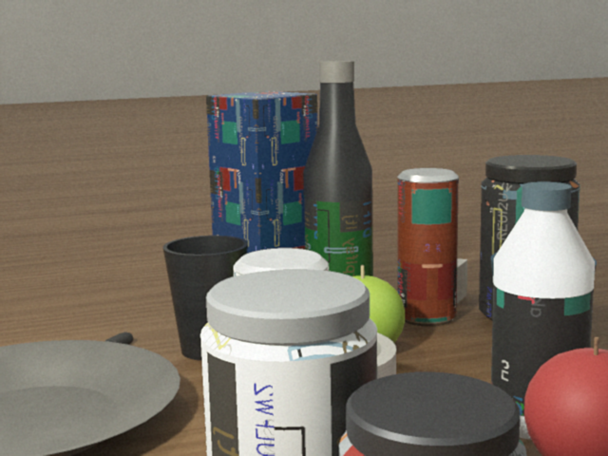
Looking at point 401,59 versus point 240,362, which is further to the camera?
point 401,59

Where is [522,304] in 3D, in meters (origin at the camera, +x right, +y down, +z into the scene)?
(0.136, 0.047, 0.557)

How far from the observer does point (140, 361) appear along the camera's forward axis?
669 mm

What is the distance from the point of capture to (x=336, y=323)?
15.50 inches

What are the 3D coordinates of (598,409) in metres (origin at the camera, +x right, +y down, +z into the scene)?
(0.160, 0.099, 0.488)

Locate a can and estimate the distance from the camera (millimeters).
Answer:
(427,245), 772 millimeters

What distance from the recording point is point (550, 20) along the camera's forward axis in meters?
4.10

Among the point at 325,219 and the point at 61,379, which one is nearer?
the point at 61,379

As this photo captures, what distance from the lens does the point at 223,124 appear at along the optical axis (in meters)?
0.80

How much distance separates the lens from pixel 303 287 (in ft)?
1.40

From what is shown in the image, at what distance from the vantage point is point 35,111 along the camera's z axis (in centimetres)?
307.5

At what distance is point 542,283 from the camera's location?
54.9 centimetres

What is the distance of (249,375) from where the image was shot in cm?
39.2

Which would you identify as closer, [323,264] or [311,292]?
[311,292]

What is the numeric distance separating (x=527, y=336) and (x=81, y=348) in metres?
0.34

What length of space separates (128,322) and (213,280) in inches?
6.20

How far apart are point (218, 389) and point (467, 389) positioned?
11.1 centimetres

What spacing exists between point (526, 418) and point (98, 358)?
329mm

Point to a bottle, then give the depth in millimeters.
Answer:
[339, 179], 755 millimeters
